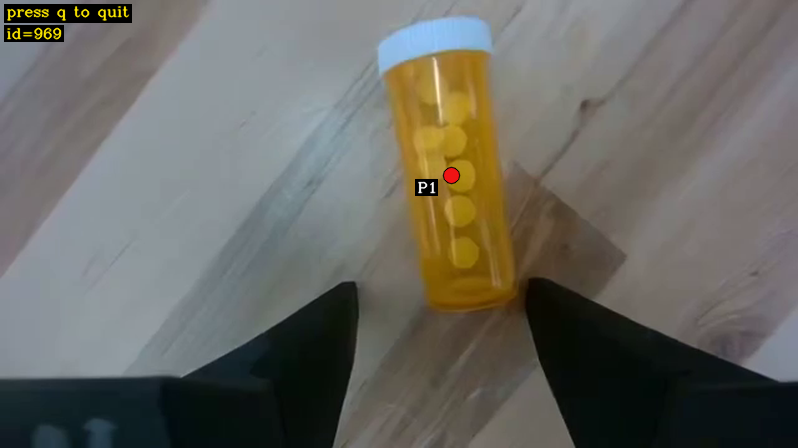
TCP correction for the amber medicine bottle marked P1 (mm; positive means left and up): (-1, +35)
